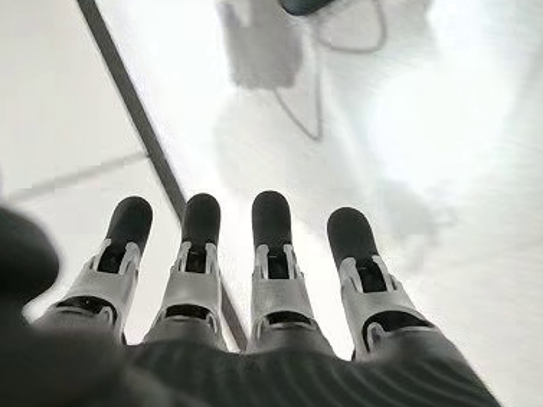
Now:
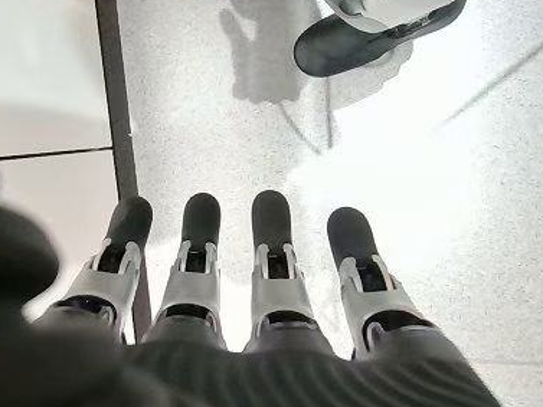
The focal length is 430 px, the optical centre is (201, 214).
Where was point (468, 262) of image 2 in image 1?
[520, 136]
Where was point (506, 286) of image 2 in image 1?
out of view
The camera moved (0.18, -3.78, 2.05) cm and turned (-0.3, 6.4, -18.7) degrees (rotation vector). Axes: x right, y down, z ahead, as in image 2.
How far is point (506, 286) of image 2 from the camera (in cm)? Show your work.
Same point in image 1: out of view, so can't triangulate
Depth by eye ~ 51.2 cm
